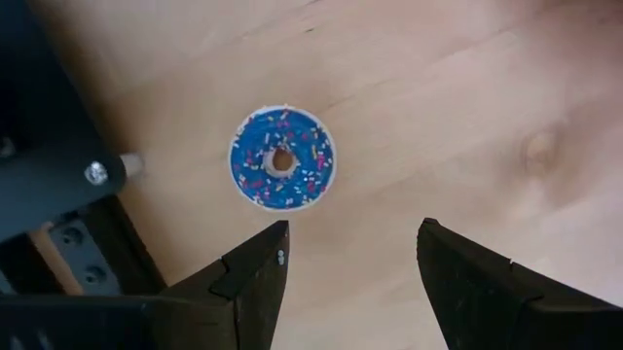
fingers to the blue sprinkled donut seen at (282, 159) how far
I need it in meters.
0.045 meters
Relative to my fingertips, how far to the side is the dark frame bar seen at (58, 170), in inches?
left by 4.4 inches
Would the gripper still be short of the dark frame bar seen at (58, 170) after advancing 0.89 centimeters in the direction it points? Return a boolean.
true
